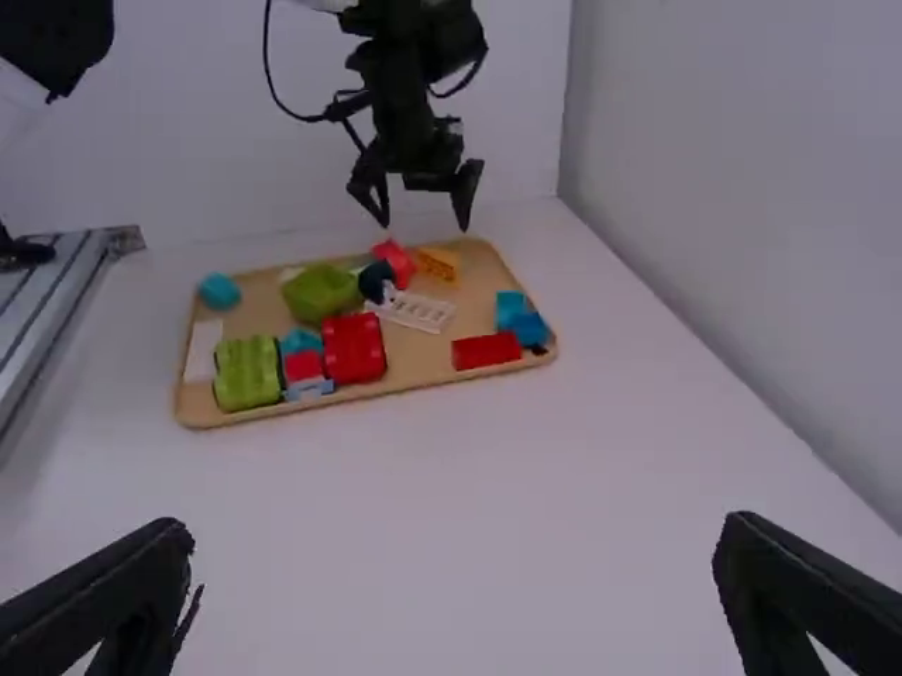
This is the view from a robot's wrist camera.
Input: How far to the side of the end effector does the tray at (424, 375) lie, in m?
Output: 0.030 m left.
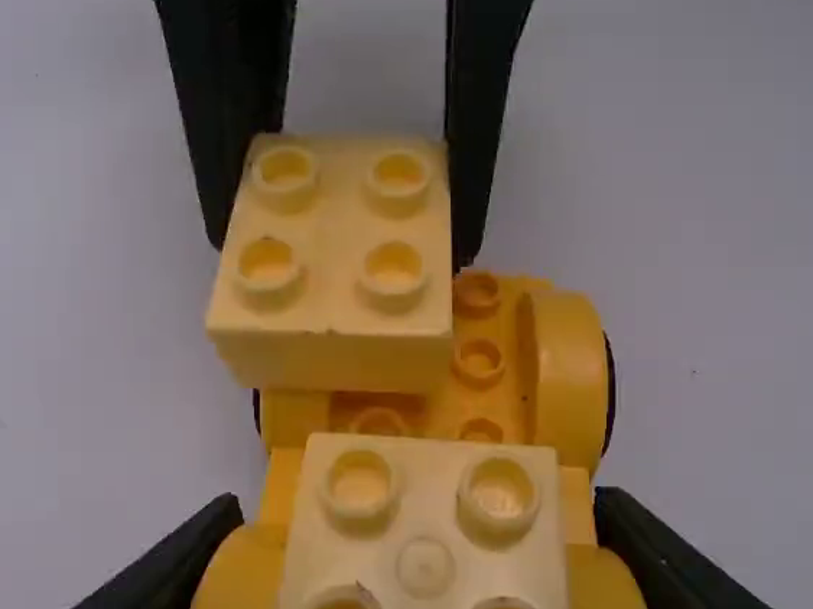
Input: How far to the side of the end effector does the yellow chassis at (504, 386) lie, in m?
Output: 0.014 m right.
